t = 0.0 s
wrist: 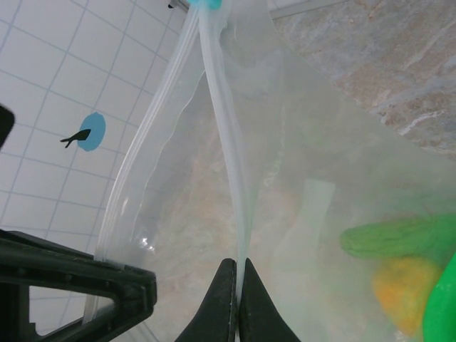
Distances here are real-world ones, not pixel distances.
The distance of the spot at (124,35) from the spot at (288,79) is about 0.371m.
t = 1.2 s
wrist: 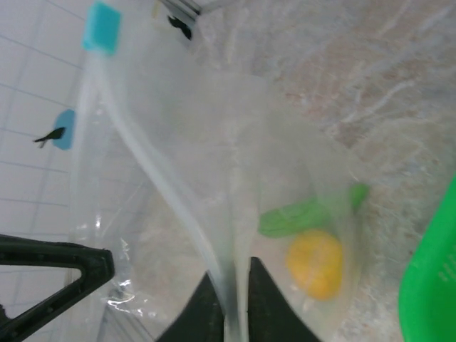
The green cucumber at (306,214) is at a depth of 0.354m.
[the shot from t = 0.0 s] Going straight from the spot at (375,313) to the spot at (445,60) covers 0.319m.
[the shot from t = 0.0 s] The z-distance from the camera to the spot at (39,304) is 0.580m.
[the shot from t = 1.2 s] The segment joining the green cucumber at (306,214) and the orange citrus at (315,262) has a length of 0.060m.
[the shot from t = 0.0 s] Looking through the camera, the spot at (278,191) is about 0.458m away.
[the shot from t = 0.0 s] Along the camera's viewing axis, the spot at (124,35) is 0.598m out.
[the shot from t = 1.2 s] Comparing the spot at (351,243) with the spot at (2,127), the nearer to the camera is the spot at (351,243).
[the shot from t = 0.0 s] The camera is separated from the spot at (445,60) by 0.343m.
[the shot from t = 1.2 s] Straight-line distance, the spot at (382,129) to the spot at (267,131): 0.165m.
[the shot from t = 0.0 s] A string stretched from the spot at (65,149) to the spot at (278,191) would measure 0.433m.
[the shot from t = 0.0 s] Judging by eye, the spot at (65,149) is 0.563m from the camera.
